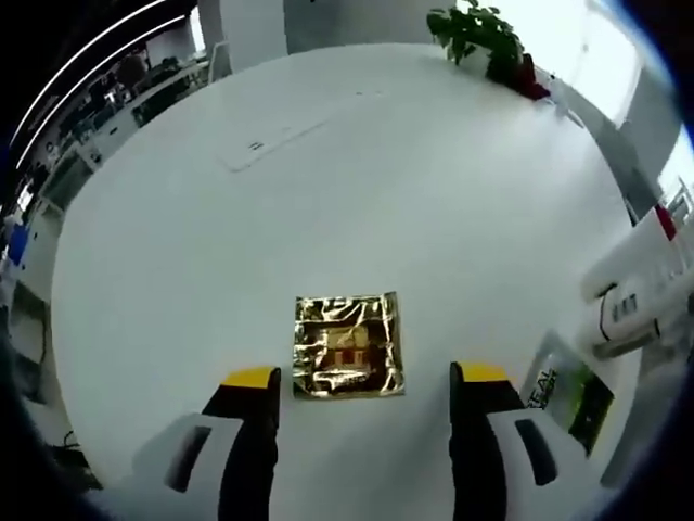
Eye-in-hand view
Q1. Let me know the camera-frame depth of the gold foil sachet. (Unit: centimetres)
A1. About 12.9 centimetres.

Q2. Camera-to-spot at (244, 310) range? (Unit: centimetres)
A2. 13.9 centimetres, roughly.

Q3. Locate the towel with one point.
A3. I can't spot any towel.

